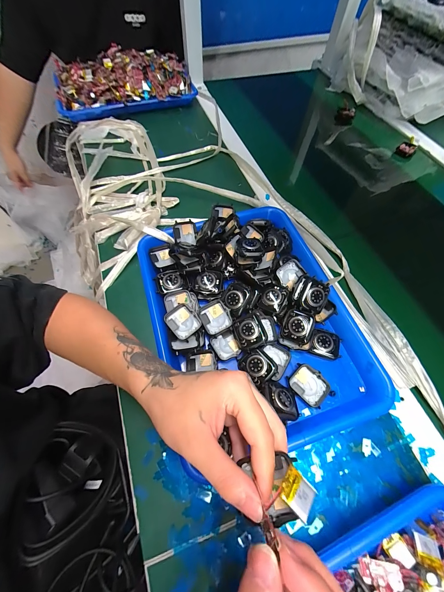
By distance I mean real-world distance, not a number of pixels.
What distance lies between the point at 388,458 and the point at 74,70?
96.6 cm

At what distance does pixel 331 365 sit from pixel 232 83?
894mm

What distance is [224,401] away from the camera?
0.17 meters

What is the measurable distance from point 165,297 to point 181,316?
0.113ft

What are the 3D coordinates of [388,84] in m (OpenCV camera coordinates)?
(0.384, -0.487, 0.547)

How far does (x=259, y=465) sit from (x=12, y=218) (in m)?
1.48

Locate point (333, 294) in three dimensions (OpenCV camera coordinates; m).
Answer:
(0.151, -0.001, 0.320)

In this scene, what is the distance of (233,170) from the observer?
51.7cm

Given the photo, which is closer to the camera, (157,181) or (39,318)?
(39,318)

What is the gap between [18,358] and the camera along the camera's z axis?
0.873 ft

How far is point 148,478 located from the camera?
254mm

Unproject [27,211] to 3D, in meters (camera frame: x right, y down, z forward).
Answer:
(-0.942, -0.408, 1.149)

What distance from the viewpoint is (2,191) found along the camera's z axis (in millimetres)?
1049

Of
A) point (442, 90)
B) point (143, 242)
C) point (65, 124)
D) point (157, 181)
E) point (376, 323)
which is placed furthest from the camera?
point (65, 124)

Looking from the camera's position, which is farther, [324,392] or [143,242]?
[143,242]

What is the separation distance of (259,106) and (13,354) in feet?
3.47

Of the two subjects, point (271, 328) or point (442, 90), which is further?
point (442, 90)

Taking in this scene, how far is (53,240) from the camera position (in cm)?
128.3

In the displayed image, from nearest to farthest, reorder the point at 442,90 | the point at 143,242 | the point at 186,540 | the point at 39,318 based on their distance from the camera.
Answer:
the point at 186,540 < the point at 39,318 < the point at 143,242 < the point at 442,90

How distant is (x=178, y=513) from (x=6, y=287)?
0.991 ft

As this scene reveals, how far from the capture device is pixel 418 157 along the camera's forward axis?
0.68m

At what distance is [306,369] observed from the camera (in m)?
0.30

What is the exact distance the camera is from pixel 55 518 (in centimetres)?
26.6
